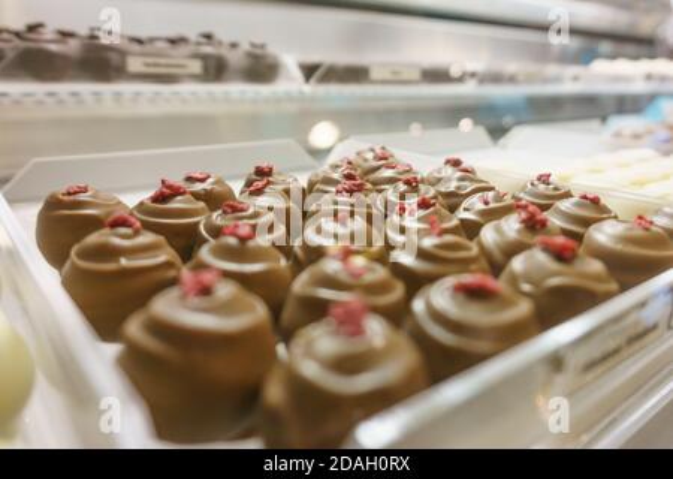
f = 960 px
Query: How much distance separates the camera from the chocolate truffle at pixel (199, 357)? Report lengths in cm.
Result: About 19.2 centimeters.
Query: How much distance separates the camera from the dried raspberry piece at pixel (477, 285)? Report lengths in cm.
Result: About 20.4 centimeters.
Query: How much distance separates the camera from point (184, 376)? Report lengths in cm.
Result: About 19.3 centimeters.
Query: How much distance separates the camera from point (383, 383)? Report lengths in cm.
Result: About 18.1 centimeters.
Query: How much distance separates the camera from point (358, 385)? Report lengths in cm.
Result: About 17.9 centimeters.
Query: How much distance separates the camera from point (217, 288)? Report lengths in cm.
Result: About 20.1 centimeters.
